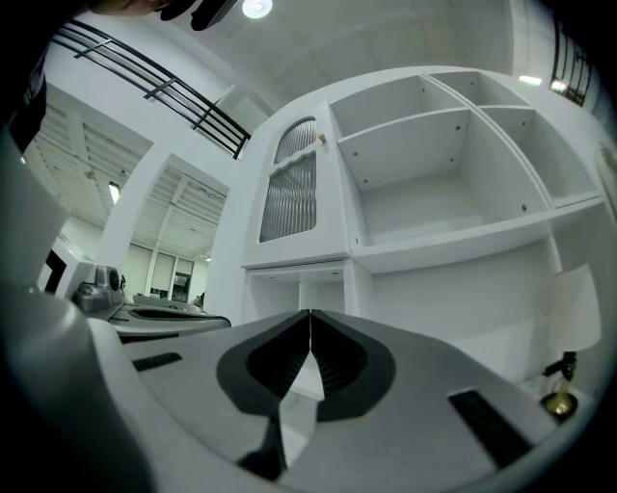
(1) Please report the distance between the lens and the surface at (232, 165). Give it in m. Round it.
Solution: 1.6
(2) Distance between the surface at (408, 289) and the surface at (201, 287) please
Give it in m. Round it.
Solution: 7.7
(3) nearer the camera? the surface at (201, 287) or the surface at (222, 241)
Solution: surface at (222, 241)
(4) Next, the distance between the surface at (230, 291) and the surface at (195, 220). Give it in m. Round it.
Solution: 2.6
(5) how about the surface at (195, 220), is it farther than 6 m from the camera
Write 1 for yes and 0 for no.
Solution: 0
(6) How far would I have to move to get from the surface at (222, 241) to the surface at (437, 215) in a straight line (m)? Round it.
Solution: 1.5
